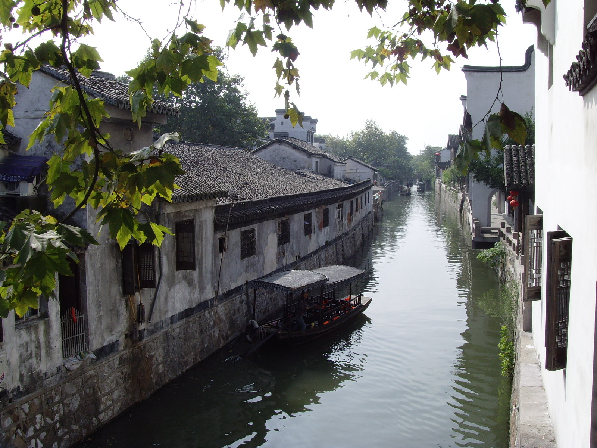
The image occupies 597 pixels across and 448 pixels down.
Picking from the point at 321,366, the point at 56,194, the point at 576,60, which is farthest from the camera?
the point at 321,366

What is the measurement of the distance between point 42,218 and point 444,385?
1003 cm

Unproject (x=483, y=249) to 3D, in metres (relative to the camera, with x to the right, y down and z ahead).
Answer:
(9.08, 1.26, 25.48)

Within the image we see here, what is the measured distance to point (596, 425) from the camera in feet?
11.7

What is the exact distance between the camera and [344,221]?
87.1ft

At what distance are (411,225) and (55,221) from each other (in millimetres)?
35889

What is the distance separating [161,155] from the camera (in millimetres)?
3238

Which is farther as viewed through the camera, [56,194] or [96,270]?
[96,270]

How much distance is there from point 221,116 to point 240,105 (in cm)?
197

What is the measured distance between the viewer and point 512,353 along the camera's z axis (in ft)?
36.8

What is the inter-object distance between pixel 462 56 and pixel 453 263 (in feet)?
69.0

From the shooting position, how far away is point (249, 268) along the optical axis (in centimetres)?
1498

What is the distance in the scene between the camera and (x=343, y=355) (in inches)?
518

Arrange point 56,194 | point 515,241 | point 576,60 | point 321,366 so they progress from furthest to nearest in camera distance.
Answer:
point 515,241, point 321,366, point 576,60, point 56,194

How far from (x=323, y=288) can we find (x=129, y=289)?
622 centimetres

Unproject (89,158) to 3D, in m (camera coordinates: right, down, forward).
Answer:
(-3.66, -1.15, 9.07)

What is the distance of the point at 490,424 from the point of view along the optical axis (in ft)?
31.4

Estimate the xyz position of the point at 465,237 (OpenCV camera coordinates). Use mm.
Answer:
(9957, 810, 30797)

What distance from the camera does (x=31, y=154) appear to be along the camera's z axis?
934cm

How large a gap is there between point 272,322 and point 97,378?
519cm

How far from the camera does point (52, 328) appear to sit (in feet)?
27.3

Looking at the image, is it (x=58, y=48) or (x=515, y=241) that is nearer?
(x=58, y=48)
